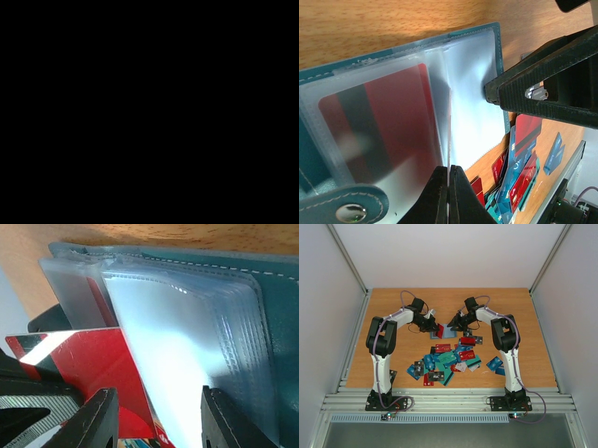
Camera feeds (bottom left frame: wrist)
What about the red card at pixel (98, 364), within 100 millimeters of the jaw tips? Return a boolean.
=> true
